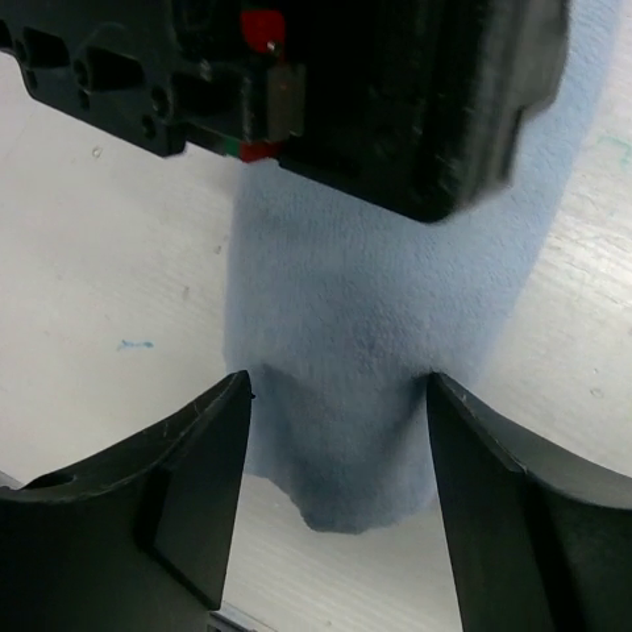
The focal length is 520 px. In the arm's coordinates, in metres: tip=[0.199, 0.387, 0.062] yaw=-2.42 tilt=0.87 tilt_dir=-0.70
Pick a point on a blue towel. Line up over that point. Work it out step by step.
Blue towel: at (353, 299)
Where the gripper would land: (343, 382)
Error right in the image: about 0.005 m
Error up in the image: about 0.025 m
Image right, in the arm's axes = (cos(yaw), sin(yaw)) = (cos(-2.42), sin(-2.42)) = (-0.751, -0.661)
Image up, in the arm's axes = (-sin(yaw), cos(yaw)) = (0.661, -0.751)
Move = error right * image right + error up * image up = 0.005 * (-0.751, -0.661) + 0.025 * (0.661, -0.751) = (0.013, -0.022) m
Goal = tip + move = (0.199, 0.387) + (0.013, -0.022) = (0.212, 0.365) m
Distance to move = sqrt(0.013^2 + (-0.022)^2) = 0.026 m
Lined up before the move (within 0.02 m)? 0.026 >= 0.02, so no
